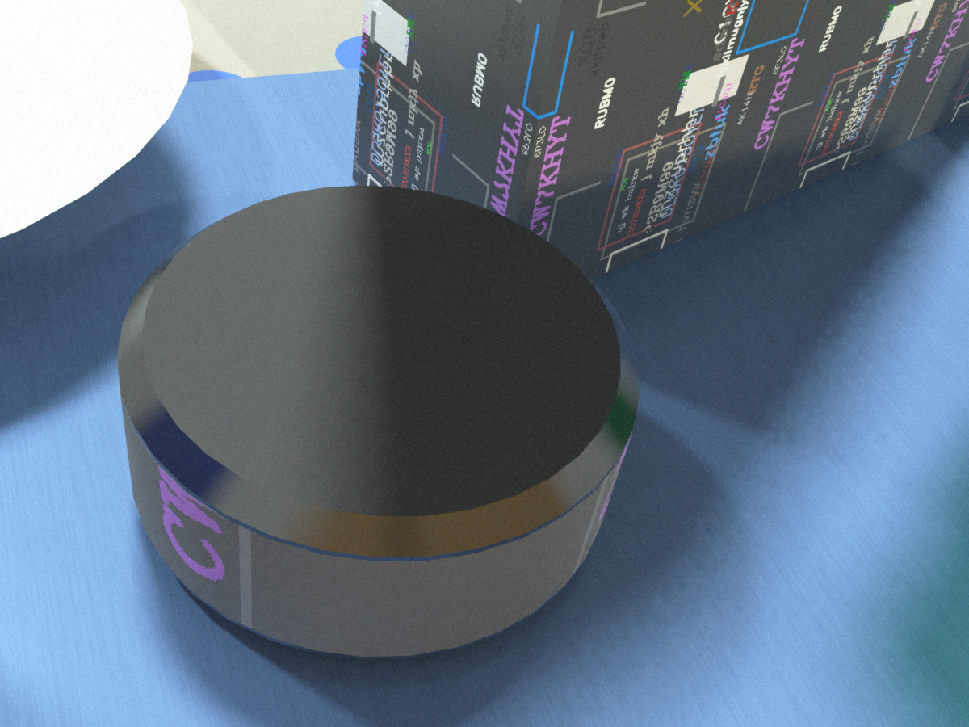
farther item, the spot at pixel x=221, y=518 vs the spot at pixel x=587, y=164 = The spot at pixel x=587, y=164
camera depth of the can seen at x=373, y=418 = 17.0 centimetres
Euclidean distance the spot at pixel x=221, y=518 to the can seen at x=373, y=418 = 2.6 centimetres
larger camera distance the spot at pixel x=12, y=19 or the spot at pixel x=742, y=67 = The spot at pixel x=12, y=19
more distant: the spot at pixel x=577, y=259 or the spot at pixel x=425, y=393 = The spot at pixel x=577, y=259
